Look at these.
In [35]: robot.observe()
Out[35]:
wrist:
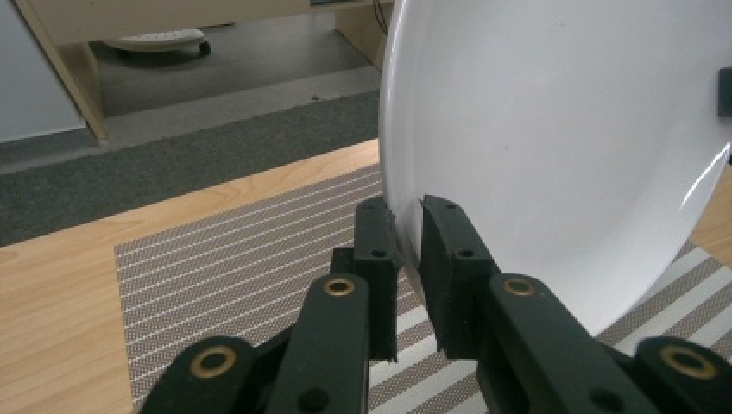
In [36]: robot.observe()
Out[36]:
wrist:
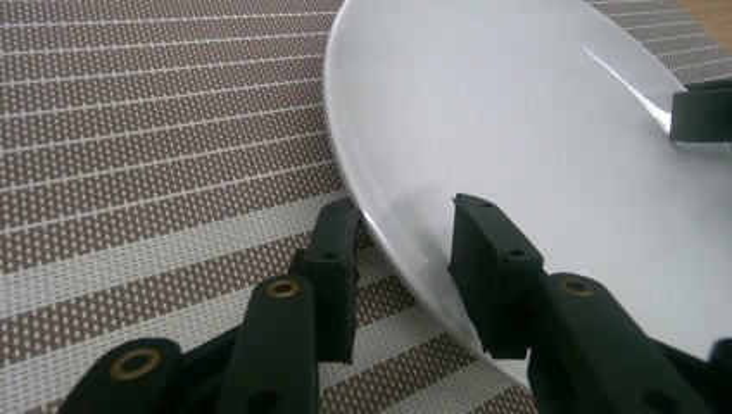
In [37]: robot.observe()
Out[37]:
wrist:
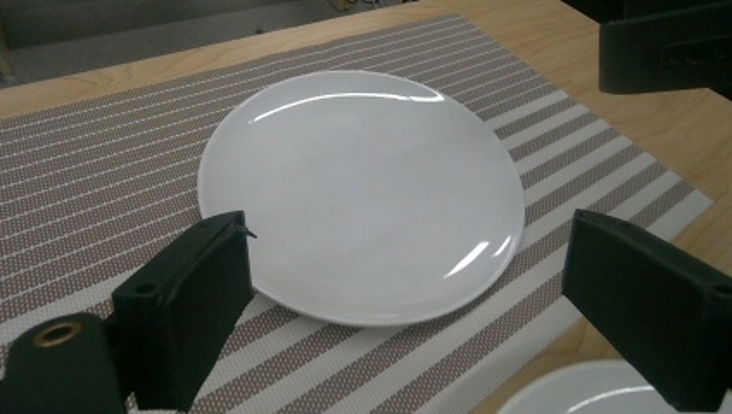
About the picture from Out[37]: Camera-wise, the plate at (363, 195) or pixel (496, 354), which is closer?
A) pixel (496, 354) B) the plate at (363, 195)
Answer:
A
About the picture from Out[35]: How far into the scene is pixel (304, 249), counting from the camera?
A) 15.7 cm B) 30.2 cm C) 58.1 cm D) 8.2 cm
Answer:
B
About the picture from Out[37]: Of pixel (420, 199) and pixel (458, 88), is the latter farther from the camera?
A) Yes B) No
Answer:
A
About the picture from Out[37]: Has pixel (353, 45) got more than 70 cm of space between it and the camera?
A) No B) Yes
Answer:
A
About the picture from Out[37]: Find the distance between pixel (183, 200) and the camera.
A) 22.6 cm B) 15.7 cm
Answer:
A
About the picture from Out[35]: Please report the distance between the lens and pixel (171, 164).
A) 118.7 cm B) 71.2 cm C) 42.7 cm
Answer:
A
